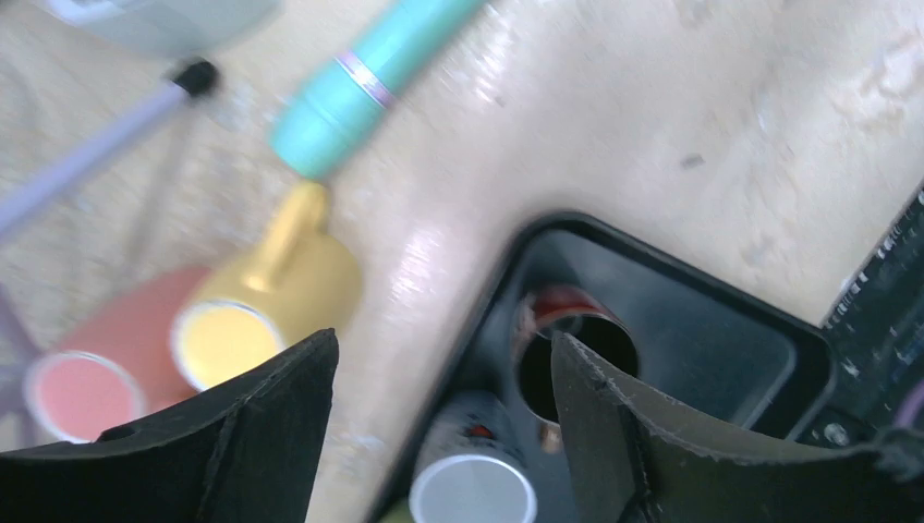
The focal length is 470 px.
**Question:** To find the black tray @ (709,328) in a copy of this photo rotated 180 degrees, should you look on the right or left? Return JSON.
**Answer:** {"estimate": "left"}

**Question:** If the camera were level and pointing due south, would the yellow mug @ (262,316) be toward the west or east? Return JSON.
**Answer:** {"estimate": "east"}

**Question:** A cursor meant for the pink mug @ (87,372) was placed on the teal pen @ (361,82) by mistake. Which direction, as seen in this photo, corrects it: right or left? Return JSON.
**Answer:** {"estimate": "left"}

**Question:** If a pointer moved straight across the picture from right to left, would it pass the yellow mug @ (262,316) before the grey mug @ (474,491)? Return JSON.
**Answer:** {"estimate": "no"}

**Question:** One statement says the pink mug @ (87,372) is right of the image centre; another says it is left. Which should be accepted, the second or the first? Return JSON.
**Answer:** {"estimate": "the second"}

